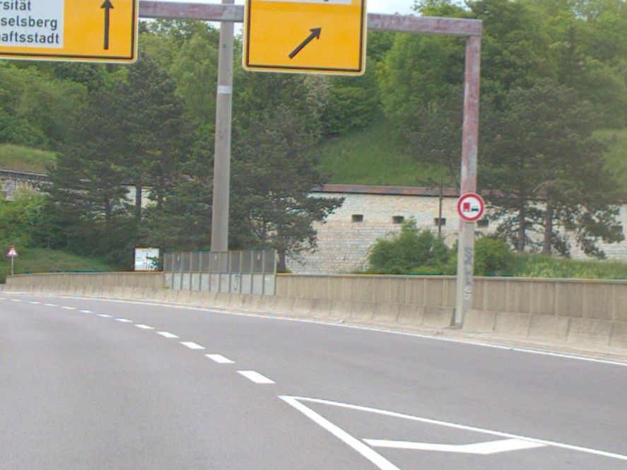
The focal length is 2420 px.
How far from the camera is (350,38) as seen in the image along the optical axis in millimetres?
49680

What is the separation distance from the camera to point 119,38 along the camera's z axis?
49125 mm

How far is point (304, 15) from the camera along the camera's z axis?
4957 centimetres

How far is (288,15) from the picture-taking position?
49.5 metres

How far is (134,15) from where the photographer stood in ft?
161

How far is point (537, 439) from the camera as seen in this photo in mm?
19885

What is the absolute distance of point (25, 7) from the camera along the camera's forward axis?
48893mm

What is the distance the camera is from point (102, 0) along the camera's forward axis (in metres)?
49.1

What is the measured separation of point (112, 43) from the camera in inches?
1933
